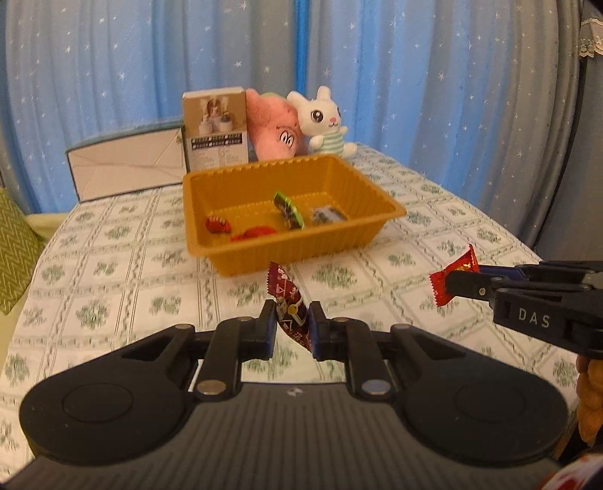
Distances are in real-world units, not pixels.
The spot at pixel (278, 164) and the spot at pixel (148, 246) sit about ten inches from each other.
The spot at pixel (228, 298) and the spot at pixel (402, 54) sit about thirty-five inches from each other.
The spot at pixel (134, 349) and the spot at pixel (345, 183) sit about seventeen inches from each other.
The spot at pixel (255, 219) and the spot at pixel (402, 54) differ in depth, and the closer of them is the spot at pixel (255, 219).
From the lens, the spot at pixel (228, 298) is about twelve inches away.
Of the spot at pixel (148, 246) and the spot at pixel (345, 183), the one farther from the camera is the spot at pixel (345, 183).
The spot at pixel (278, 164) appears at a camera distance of eighteen inches.
